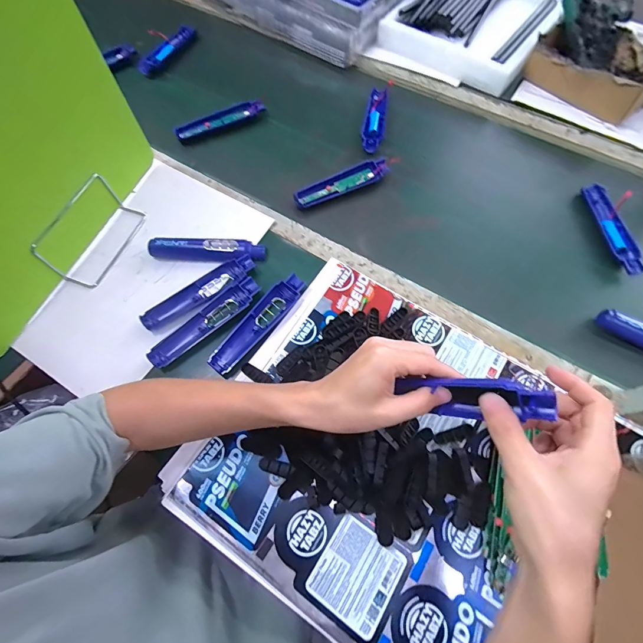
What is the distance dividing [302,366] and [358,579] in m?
0.239

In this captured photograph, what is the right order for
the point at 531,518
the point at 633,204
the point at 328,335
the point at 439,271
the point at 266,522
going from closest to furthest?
the point at 531,518 → the point at 266,522 → the point at 328,335 → the point at 439,271 → the point at 633,204

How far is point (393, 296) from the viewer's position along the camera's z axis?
1.626ft

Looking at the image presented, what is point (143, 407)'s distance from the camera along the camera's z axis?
1.093 ft

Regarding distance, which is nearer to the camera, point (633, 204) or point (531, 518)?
point (531, 518)

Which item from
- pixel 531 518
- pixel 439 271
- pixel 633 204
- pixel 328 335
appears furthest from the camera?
pixel 633 204

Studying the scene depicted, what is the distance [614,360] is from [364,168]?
0.467m

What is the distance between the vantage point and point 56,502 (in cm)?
28.0

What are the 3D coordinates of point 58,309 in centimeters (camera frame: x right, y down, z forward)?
(-38.1, -1.7, 50.7)

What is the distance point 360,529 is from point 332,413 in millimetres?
177

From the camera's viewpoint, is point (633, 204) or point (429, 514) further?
point (633, 204)

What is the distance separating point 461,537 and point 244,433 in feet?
0.884

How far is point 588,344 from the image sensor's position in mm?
487

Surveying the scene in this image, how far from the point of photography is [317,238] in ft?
1.823

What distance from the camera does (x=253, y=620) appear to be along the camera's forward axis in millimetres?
398

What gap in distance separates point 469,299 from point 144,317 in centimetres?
47.8

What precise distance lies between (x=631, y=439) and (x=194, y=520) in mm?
520

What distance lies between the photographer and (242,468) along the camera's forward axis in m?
0.408

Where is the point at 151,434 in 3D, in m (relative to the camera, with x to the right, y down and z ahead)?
(-0.167, 0.111, 0.344)

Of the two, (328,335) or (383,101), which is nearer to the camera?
(328,335)

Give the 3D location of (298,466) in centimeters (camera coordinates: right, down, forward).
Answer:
(-2.5, 16.3, 39.2)

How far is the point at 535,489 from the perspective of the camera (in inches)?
9.57

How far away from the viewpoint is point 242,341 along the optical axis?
0.479 meters
